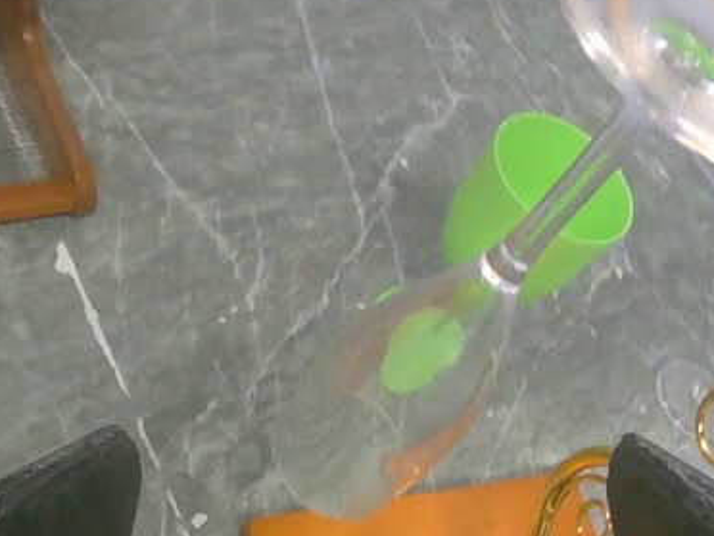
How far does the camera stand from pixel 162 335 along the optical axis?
1.535ft

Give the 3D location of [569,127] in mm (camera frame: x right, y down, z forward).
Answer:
(113, -74, 442)

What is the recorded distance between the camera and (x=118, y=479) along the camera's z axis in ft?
0.452

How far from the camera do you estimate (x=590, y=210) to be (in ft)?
1.446

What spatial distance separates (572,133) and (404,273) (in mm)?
165

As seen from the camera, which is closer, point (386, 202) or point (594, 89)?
point (386, 202)

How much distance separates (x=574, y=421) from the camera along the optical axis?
551 millimetres

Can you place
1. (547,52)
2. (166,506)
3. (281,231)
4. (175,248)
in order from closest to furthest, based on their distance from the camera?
(166,506), (175,248), (281,231), (547,52)

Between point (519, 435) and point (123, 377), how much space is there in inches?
9.76

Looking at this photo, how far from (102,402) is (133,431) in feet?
0.072

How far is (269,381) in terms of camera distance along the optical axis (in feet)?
1.566

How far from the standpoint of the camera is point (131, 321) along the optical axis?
0.465 metres

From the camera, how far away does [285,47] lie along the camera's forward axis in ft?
2.120

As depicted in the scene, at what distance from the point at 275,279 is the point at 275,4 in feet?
0.842

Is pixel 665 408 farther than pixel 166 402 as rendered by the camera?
Yes

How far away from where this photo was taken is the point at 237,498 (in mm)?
431

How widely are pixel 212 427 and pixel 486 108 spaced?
0.387 meters

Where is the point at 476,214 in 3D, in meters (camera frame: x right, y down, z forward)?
(0.060, -0.026, 0.415)

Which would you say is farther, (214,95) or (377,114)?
(377,114)

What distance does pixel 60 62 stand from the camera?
55.0 centimetres

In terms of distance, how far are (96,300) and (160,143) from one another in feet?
0.416

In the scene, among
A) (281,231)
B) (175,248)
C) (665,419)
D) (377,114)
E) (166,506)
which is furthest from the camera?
(377,114)

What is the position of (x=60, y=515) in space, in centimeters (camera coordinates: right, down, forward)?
(-4.1, 3.5, 11.5)
